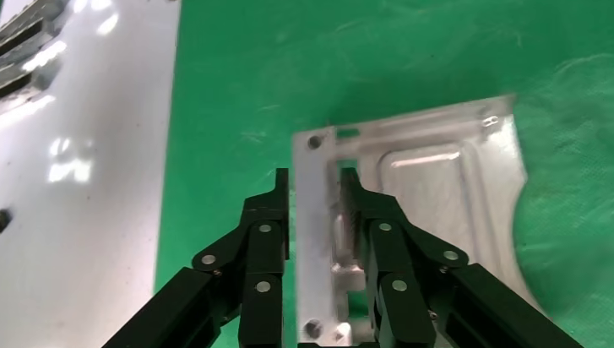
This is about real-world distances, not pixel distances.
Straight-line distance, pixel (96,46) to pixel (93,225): 267 mm.
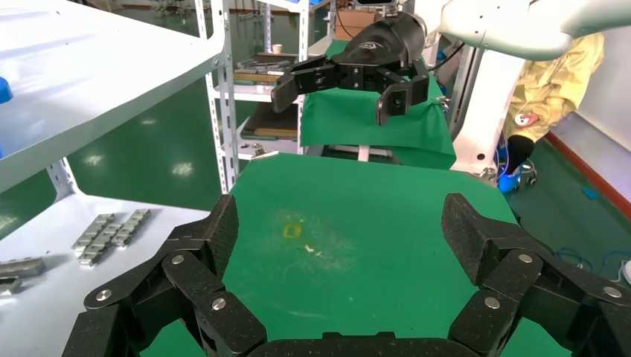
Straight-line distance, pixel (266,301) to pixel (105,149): 2710 mm.
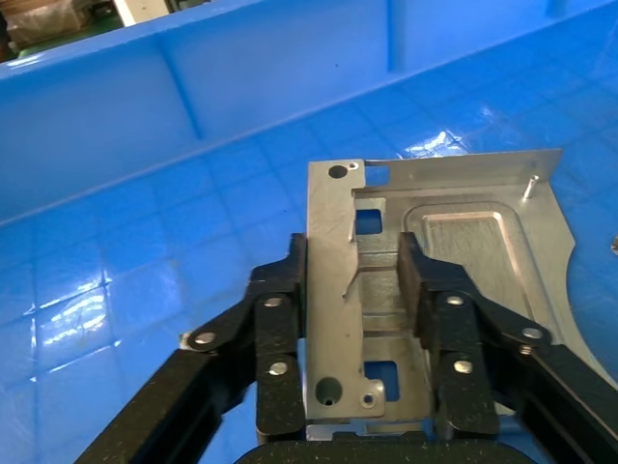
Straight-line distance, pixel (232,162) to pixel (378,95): 129 mm.
